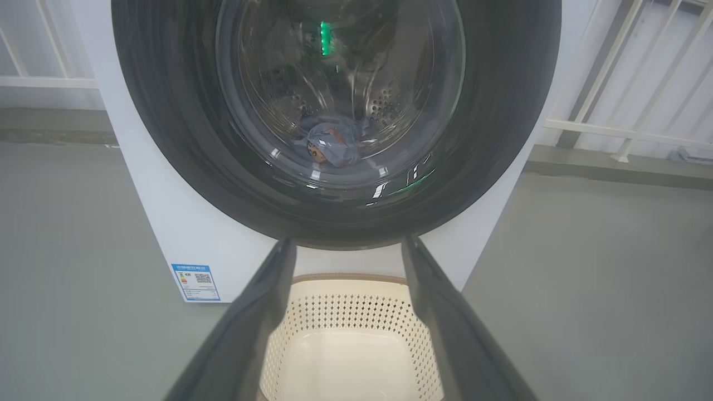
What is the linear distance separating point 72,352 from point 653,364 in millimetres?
1195

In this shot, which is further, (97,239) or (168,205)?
(97,239)

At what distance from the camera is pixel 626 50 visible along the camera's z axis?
1.173m

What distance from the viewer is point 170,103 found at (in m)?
0.313

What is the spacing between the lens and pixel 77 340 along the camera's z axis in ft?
1.590

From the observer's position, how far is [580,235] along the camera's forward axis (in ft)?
3.164

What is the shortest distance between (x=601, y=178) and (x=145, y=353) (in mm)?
1986

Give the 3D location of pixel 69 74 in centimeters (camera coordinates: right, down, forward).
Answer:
(-115.7, -56.4, 99.8)

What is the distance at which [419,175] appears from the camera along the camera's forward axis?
0.399 metres

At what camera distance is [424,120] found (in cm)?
38.1

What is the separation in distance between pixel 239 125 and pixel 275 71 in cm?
8.8

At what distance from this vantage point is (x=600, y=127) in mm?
1388

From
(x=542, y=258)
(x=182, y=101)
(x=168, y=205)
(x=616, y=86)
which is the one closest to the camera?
(x=182, y=101)

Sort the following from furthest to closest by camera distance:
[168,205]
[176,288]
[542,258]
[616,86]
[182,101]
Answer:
[616,86]
[542,258]
[176,288]
[168,205]
[182,101]

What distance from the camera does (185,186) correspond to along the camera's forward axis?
1.320 ft

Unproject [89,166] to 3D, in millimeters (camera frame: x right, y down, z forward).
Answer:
(-1011, -185, 968)

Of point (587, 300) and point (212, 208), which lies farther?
point (587, 300)

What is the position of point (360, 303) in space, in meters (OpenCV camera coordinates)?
(0.003, 0.178, 0.545)

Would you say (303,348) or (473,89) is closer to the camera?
(473,89)

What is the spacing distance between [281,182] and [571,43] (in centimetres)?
42.5

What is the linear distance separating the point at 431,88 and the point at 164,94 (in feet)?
1.074

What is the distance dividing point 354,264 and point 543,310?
1.688ft

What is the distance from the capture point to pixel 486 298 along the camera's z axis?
686 millimetres
